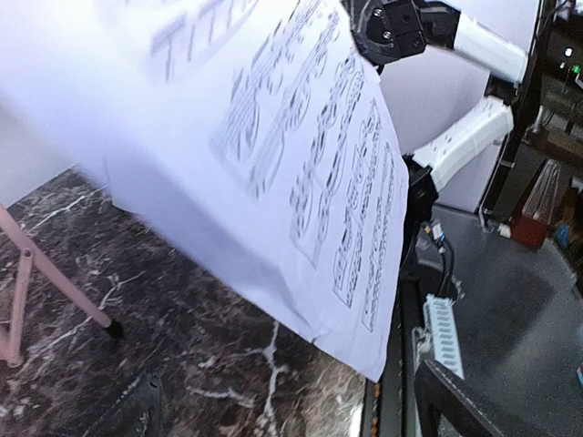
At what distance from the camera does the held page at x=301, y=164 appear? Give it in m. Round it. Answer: 0.12
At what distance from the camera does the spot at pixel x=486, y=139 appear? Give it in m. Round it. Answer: 0.42
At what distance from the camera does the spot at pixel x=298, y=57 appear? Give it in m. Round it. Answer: 0.12
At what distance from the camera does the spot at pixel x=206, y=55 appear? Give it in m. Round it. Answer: 0.08
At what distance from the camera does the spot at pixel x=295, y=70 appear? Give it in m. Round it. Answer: 0.12
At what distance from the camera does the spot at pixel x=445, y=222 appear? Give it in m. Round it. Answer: 0.62
